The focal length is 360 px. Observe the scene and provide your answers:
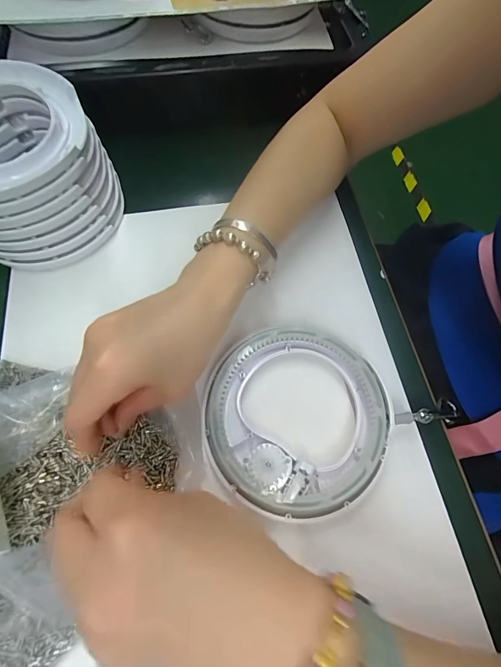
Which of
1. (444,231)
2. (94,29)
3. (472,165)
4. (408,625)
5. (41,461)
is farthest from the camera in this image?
(444,231)

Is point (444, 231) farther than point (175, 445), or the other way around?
point (444, 231)

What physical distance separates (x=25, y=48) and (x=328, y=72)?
0.285 m

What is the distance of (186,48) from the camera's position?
313 mm

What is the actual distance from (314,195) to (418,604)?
11.16 inches

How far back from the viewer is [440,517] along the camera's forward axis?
254 millimetres

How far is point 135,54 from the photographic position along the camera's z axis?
12.22 inches

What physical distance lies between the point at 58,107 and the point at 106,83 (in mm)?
65

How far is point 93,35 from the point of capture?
290mm

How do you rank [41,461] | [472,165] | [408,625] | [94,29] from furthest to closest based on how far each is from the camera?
[472,165] → [94,29] → [41,461] → [408,625]

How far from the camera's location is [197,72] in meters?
0.308

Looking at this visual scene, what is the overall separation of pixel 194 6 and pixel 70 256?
0.247m

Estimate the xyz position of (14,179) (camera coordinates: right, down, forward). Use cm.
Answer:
(-16.2, -10.8, 24.3)

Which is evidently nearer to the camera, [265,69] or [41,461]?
[41,461]

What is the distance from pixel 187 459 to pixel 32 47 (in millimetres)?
380

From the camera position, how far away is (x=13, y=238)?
275 millimetres

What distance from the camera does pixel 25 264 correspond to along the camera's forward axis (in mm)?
303

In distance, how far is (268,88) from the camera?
0.336 m

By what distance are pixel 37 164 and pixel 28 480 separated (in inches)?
8.42

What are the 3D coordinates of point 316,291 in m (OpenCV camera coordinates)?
(0.062, -0.041, 0.327)

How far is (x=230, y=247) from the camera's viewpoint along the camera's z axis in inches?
9.17

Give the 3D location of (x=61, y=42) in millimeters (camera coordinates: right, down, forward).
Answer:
(-163, -254, 292)
